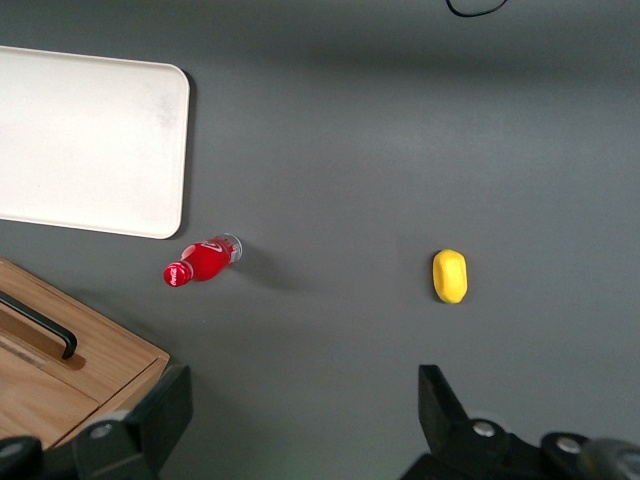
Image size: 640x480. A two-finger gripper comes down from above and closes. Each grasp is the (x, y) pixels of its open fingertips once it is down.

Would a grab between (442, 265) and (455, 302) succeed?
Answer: No

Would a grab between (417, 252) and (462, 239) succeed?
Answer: No

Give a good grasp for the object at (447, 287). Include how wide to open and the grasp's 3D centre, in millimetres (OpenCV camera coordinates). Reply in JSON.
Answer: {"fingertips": [[426, 276], [469, 272]], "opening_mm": 65, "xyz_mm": [189, 53, 592]}

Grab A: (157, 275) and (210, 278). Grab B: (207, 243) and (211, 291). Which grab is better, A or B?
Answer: A

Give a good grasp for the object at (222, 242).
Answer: [[179, 249], [199, 285]]

